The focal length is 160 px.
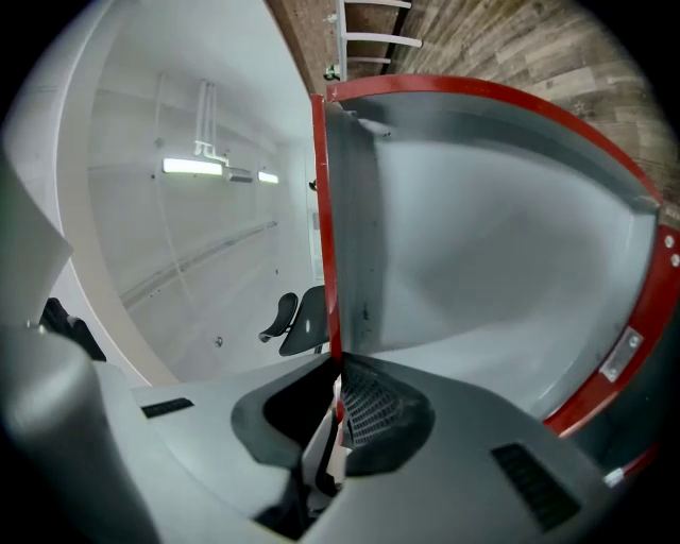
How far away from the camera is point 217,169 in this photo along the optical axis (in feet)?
6.65

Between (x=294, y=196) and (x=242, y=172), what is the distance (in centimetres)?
263.6

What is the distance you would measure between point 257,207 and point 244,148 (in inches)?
72.40

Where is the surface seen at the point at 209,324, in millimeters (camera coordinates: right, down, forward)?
(-2595, 989, 2642)

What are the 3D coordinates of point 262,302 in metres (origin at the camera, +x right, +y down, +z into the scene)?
(-2.378, 0.842, 4.713)

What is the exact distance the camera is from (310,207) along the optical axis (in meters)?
5.45

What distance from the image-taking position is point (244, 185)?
3.59 m

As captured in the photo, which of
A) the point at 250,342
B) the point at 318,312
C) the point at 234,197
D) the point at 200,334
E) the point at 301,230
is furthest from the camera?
the point at 301,230

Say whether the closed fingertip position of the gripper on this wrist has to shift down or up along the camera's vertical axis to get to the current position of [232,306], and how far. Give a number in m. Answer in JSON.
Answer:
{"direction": "down", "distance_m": 0.688}

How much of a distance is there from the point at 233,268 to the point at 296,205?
3.21 meters

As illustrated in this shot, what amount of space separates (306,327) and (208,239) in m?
3.26

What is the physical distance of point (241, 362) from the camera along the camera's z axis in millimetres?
3491

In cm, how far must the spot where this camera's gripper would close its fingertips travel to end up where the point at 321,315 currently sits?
64.1

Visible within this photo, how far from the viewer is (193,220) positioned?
2222mm

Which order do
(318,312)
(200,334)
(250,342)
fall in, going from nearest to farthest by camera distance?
(318,312), (200,334), (250,342)

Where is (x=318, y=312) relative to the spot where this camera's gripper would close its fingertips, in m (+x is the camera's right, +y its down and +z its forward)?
(-0.094, 0.128, 0.653)

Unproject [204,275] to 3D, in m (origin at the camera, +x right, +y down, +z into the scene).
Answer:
(-2.601, 0.006, 2.576)

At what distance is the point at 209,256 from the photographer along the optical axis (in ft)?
8.87

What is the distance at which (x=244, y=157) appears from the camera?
2789 millimetres

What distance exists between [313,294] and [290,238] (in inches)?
231.48

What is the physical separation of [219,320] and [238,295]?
830 millimetres

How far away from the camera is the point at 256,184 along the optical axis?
13.404 feet

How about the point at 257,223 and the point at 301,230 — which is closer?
the point at 257,223

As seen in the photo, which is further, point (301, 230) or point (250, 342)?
point (301, 230)

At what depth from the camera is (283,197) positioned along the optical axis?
525.4cm
